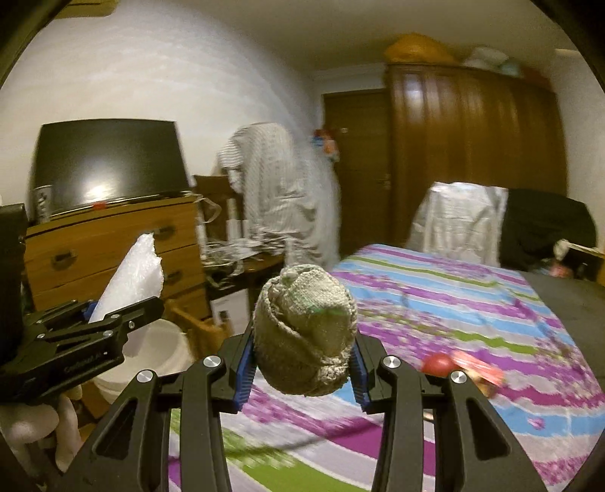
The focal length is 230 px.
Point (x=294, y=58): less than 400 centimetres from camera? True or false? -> True.
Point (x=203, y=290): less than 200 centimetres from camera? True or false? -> True.
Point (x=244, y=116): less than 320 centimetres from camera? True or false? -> True.
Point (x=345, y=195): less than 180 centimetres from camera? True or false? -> False.
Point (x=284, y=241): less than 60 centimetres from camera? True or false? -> False.
